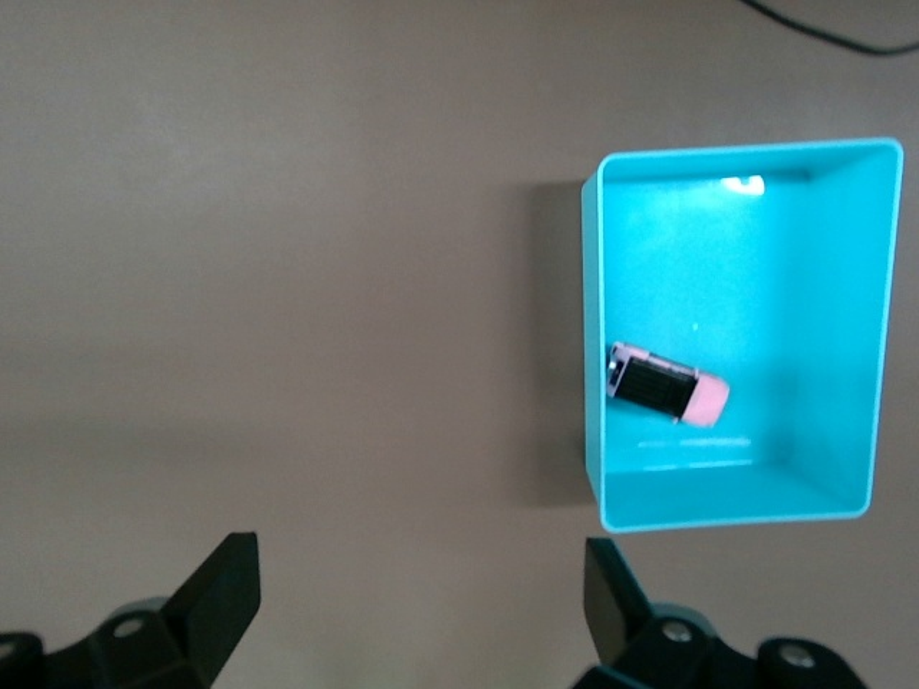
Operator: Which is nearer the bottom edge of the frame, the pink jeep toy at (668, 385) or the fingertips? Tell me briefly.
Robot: The fingertips are closer to the bottom edge than the pink jeep toy at (668, 385).
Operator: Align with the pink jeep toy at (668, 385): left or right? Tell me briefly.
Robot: Going by the photo, right.
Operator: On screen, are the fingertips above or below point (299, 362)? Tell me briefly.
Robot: In the frame, the fingertips are below point (299, 362).
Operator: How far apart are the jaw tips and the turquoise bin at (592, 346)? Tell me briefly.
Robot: Approximately 0.365m.
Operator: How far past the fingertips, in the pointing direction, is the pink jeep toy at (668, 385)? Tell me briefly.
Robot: Roughly 0.350m.
